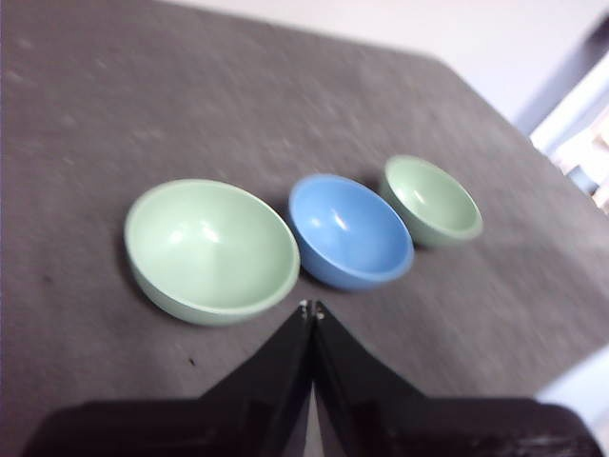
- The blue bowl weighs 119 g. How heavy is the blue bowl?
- The blue bowl weighs 119 g.
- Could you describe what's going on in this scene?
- Three bowls, two pale green and one blue, sit close together on a dark greyish-brown surface. A dark gripper reaches in from the bottom edge, and some blurry white shapes show at the right.
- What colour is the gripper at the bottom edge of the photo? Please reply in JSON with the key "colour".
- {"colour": "black"}
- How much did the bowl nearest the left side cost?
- I can't tell its price from the photo.
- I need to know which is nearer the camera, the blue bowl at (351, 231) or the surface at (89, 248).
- The surface at (89, 248).
